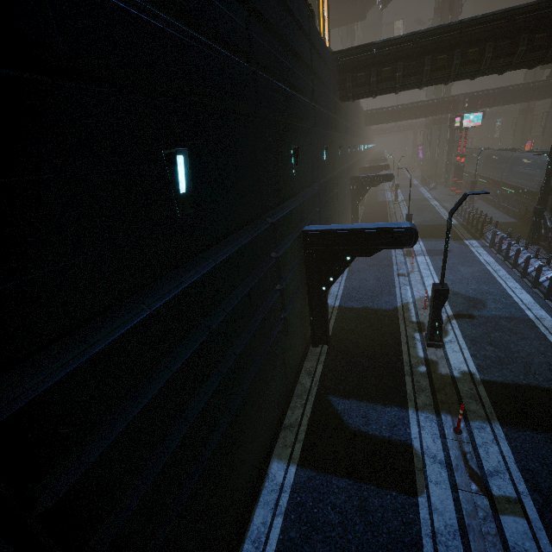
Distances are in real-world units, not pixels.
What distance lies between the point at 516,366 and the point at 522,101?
44.0 m

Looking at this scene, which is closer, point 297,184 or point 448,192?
point 297,184

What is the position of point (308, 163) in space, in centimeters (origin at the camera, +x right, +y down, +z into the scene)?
(130, -451, 1106)

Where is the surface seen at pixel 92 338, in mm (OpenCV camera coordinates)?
(-1774, 605, 2672)

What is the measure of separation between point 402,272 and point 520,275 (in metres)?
5.74

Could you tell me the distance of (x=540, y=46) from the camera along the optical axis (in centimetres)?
1316

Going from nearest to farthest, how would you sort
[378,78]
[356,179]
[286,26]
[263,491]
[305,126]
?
[263,491] → [286,26] → [305,126] → [378,78] → [356,179]

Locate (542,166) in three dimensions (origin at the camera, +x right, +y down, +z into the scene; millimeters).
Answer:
(23514, -9718, 24391)

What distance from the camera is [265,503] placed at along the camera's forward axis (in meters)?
6.43

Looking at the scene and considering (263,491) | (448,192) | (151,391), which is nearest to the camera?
(151,391)

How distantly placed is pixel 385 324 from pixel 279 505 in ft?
26.8

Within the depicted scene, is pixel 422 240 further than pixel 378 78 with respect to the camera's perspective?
Yes

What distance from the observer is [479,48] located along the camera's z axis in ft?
44.9

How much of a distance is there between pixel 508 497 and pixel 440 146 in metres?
55.5

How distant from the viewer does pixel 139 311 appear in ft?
10.3

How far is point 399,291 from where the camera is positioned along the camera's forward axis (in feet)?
48.6

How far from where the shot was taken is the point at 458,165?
116ft

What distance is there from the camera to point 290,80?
7.95 m

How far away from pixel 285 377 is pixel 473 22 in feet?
60.7

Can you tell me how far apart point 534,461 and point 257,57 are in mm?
11166

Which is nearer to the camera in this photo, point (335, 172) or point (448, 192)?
point (335, 172)

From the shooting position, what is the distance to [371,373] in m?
9.73

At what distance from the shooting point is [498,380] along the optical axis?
28.8 feet
